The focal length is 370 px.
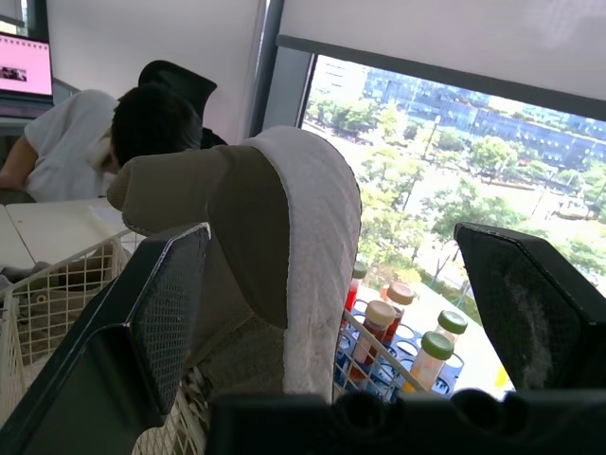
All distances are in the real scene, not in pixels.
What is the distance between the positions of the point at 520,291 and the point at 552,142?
2.358ft

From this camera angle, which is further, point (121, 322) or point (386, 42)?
point (386, 42)

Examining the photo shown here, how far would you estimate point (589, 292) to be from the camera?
0.200 feet

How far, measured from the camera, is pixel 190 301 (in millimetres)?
90

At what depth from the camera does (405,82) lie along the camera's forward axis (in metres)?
0.826

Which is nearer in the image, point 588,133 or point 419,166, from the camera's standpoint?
point 588,133

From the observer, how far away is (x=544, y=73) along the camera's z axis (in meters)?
0.615

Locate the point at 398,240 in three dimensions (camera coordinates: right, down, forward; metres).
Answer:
(0.235, 0.038, 0.893)

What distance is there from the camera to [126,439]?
68mm

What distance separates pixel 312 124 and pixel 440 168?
373 mm

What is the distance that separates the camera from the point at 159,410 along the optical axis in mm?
73

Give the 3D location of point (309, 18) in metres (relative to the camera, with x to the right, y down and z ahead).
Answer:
(0.020, -0.499, 0.894)

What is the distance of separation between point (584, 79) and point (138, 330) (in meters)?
0.747

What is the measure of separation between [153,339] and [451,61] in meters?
0.787

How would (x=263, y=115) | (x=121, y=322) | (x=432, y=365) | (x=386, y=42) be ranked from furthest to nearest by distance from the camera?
(x=263, y=115) → (x=386, y=42) → (x=432, y=365) → (x=121, y=322)

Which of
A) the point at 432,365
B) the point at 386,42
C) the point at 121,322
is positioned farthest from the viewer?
the point at 386,42

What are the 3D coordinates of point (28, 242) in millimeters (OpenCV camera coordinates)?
(-451, 30, 607)

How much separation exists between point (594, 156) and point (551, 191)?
3.29 inches

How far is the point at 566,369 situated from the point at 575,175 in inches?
28.22

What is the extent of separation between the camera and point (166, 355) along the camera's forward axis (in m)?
0.073

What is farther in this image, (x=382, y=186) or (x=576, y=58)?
(x=382, y=186)

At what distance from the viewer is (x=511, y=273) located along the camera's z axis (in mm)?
77

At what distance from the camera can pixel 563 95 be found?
1.958ft
